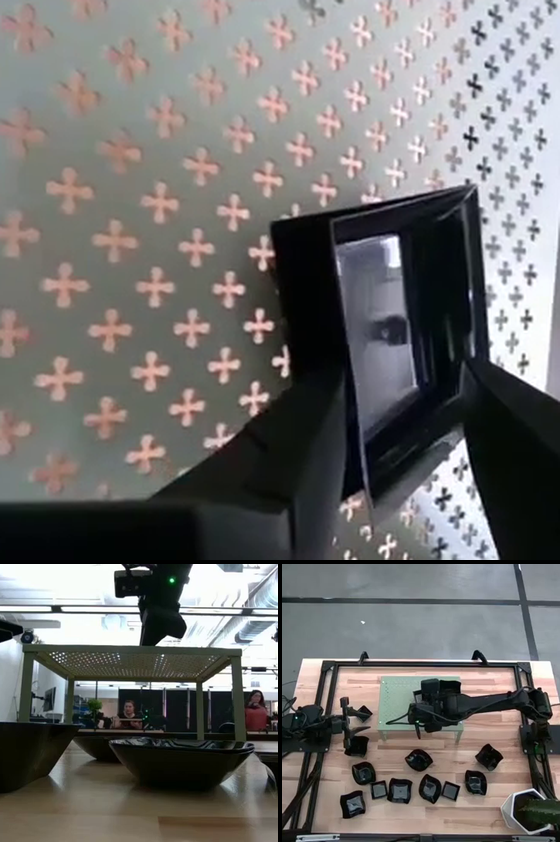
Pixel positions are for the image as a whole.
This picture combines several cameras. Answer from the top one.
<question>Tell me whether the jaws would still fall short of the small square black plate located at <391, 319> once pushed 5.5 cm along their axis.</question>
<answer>no</answer>
